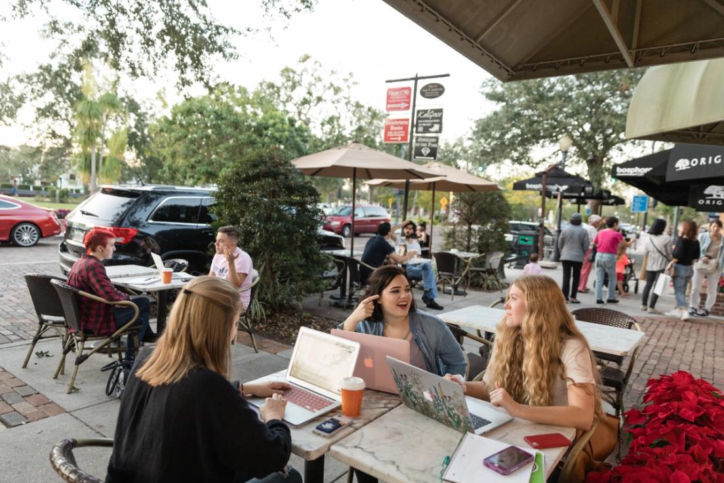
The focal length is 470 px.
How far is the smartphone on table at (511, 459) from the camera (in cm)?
159.2
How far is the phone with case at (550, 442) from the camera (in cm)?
184.0
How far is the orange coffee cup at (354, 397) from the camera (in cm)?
196.1
